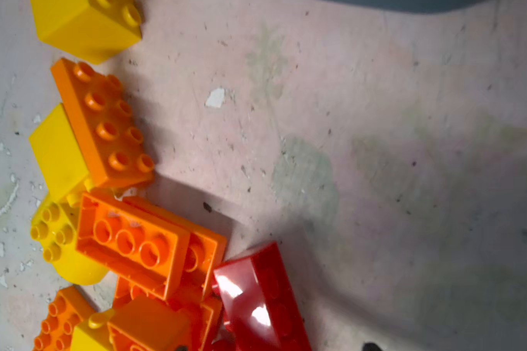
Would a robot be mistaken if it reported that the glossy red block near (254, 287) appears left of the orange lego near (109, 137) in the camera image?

Yes

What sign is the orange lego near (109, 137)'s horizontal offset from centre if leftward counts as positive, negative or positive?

Positive

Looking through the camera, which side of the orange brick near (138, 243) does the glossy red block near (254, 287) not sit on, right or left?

Left

